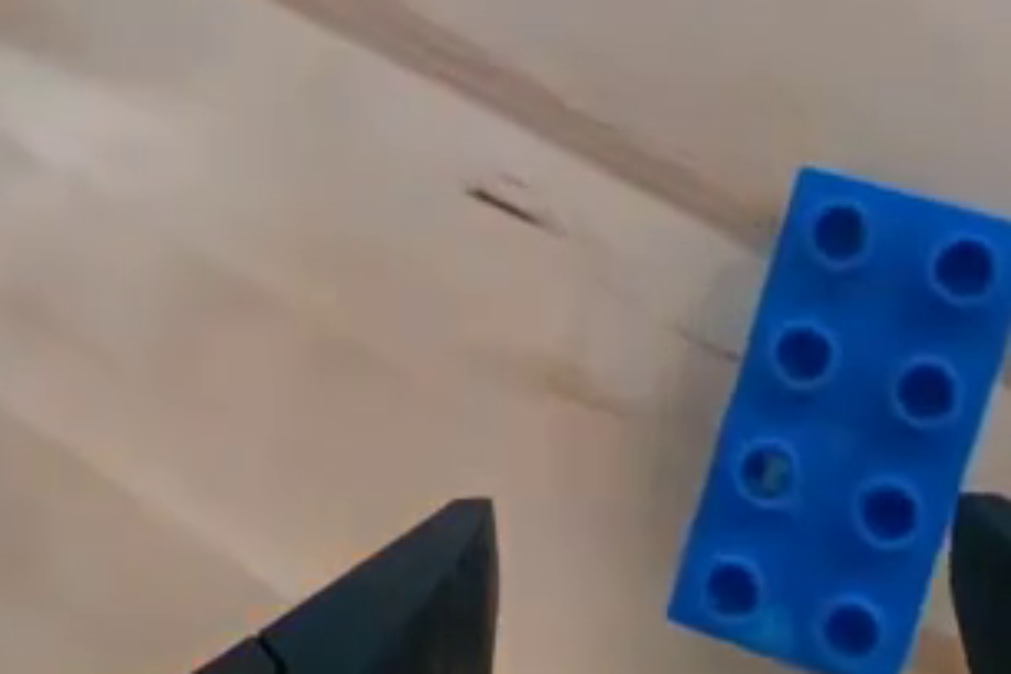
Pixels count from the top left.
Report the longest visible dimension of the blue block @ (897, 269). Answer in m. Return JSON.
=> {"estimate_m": 0.062}
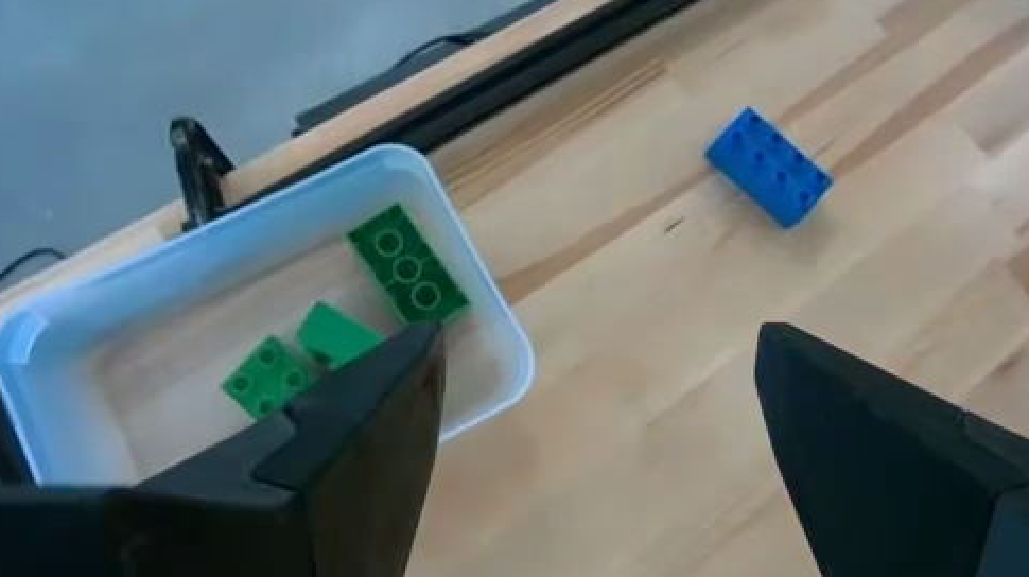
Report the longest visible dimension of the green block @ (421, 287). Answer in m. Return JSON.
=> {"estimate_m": 0.061}
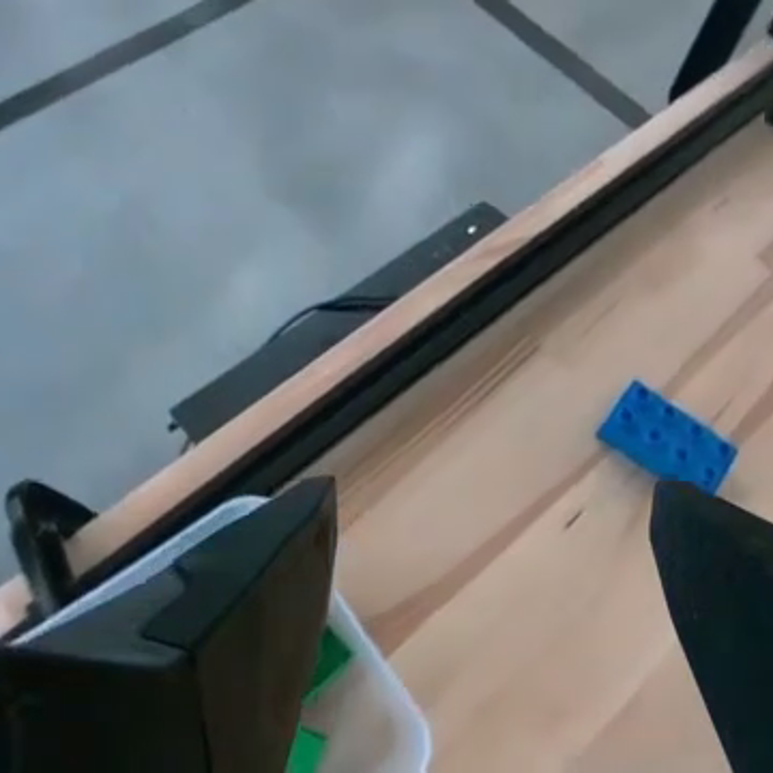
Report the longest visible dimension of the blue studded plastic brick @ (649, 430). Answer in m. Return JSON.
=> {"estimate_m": 0.063}
